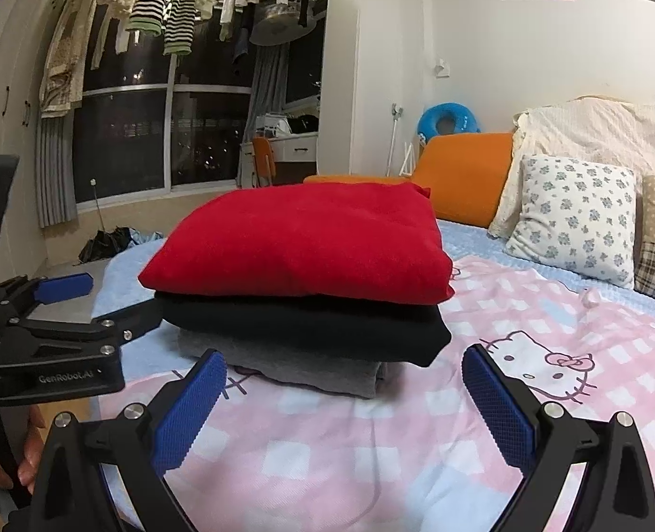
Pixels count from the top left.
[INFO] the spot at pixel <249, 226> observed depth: 231 millimeters
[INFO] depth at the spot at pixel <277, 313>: 226 millimeters
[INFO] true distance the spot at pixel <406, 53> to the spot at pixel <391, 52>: 107 millimeters
